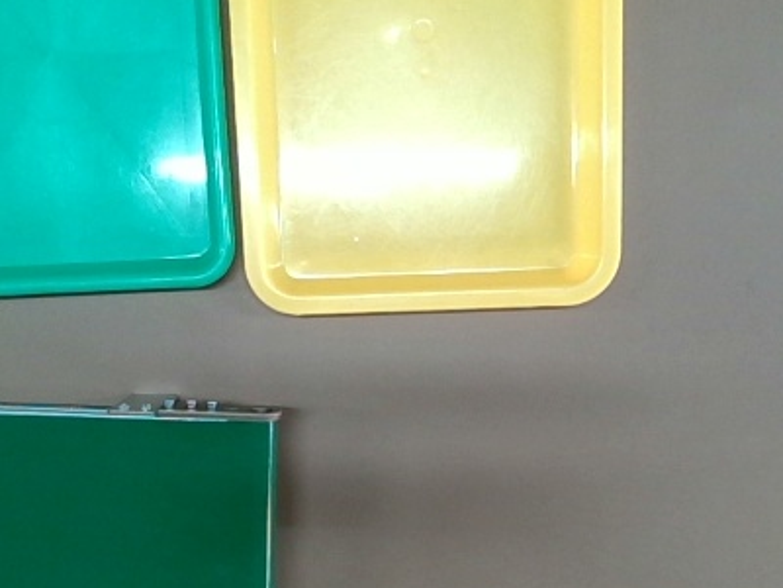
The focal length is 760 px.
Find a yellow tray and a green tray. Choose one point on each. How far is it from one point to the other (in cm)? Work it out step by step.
Yellow tray: at (419, 89), depth ~ 54.2 cm
Green tray: at (28, 89), depth ~ 54.5 cm
Gap in the image plane ~ 28.3 cm
Depth gap = 54.5 - 54.2 = 0.3 cm
Total distance = sqrt(gap in the image plane**2 + depth gap**2) = sqrt(28.3**2 + 0.3**2) = 28.3 cm
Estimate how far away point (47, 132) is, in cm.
54.9
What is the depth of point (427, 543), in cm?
59.1
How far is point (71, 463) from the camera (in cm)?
51.1
